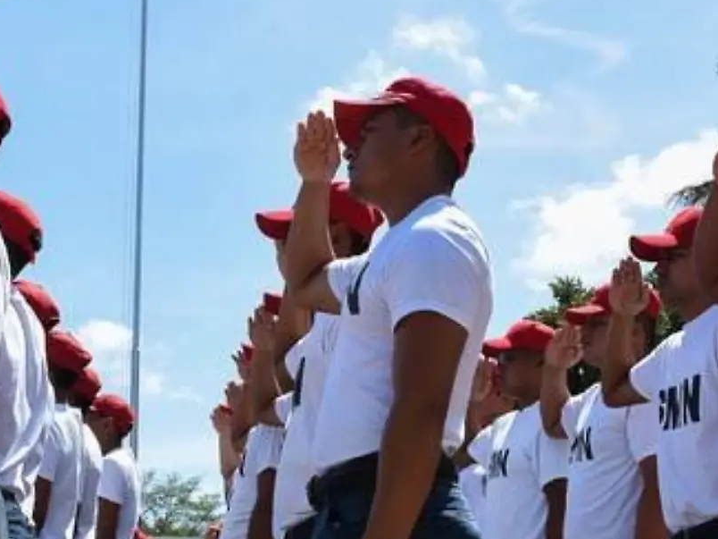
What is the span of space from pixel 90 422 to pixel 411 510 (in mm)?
7686

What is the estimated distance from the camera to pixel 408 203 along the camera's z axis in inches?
162

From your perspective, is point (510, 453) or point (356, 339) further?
point (510, 453)

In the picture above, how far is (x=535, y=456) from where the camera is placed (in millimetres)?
7735

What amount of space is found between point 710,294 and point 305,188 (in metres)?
1.29

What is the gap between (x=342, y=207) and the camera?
6.14 metres

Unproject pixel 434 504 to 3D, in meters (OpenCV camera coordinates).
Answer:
(0.17, 0.52, 3.72)

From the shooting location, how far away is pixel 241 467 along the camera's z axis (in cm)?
809

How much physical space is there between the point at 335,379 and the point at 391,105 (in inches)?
28.8

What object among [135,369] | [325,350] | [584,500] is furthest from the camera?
[135,369]

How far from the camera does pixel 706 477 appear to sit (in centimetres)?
556

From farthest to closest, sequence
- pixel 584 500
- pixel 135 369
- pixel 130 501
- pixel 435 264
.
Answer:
pixel 135 369 > pixel 130 501 > pixel 584 500 > pixel 435 264

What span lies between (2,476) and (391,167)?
71.9 inches

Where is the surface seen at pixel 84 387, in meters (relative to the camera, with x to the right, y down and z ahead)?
(-1.47, 0.63, 8.81)

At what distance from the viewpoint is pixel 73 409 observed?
8373 mm

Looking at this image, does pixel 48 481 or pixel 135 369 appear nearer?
pixel 48 481

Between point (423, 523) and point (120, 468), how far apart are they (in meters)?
7.08

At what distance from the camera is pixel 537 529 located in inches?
296

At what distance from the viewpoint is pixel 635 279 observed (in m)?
6.15

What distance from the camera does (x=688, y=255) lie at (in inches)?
242

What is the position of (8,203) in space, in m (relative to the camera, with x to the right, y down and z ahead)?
(-1.27, -0.24, 5.90)

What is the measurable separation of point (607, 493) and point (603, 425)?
0.30 meters
